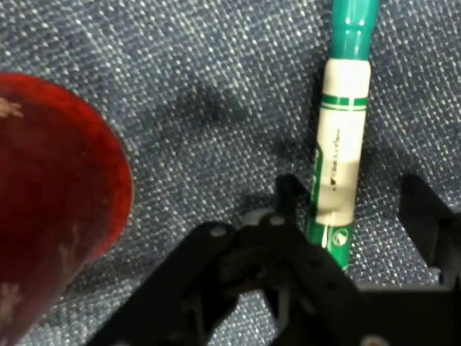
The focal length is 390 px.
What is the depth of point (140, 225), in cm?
16.8
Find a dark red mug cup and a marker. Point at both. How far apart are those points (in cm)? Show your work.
Dark red mug cup: pixel (25, 178), depth ≈ 10.4 cm
Marker: pixel (344, 140), depth ≈ 14.5 cm
Gap in the image plane ≈ 9.4 cm
Depth gap = 14.5 - 10.4 = 4.1 cm
Distance = √(gap in the image plane² + depth gap²) = √(9.4² + 4.1²) = 10.3 cm
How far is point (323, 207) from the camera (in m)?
0.15
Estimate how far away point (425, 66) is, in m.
0.15
